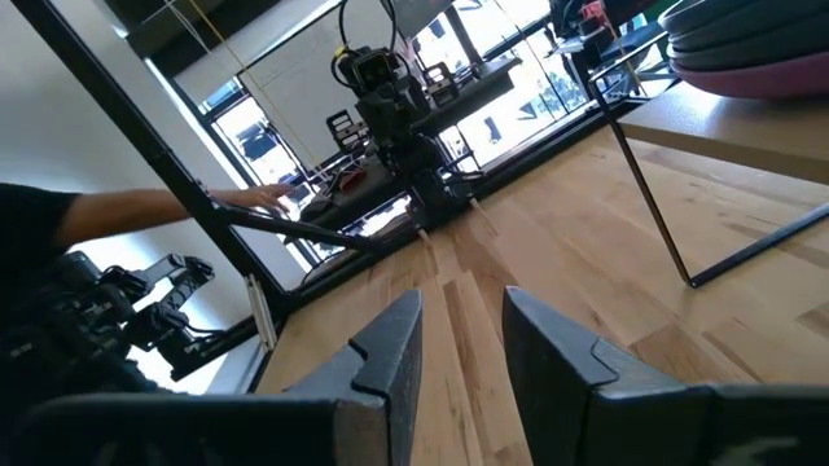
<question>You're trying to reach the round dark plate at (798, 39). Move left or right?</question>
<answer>right</answer>
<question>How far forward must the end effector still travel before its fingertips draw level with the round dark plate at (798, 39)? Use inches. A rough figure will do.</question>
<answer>3 in</answer>
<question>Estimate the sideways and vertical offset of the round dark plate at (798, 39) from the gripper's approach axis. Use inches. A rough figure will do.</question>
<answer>5 in to the right, then 3 in up</answer>
